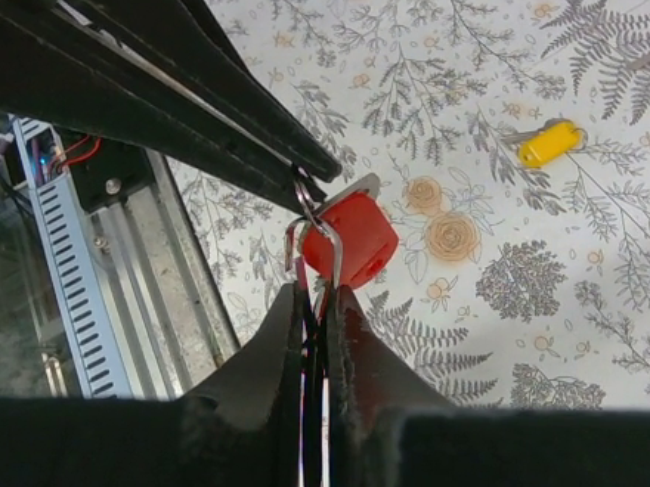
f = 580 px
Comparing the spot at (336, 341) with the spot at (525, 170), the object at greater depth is the spot at (525, 170).
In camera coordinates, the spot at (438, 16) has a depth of 495 mm.
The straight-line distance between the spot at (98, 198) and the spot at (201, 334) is 160 mm.
